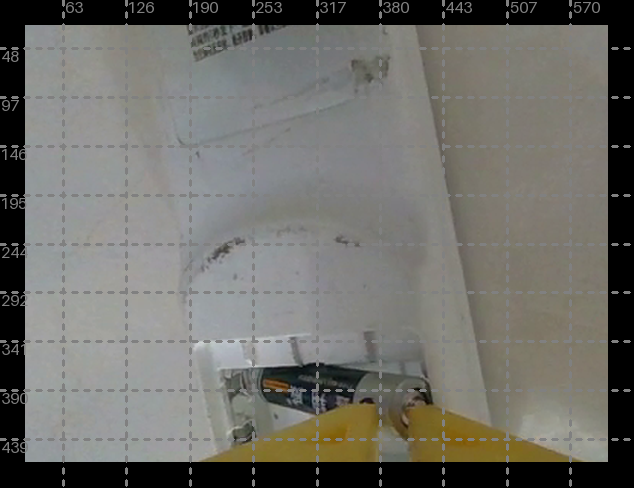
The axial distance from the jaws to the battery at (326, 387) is 1.4 centimeters.
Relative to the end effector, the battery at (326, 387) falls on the left.
